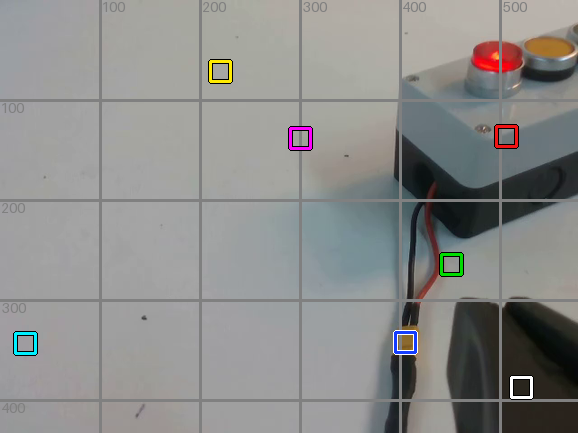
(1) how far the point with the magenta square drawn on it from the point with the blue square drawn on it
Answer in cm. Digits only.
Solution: 18
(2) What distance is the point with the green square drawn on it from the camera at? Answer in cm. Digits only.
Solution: 28
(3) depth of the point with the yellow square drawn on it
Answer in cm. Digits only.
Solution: 47
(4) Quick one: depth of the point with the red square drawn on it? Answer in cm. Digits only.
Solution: 25
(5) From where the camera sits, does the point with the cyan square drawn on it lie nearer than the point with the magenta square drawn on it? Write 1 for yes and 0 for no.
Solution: 1
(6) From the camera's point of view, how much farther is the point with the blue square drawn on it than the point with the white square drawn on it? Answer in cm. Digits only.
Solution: 16
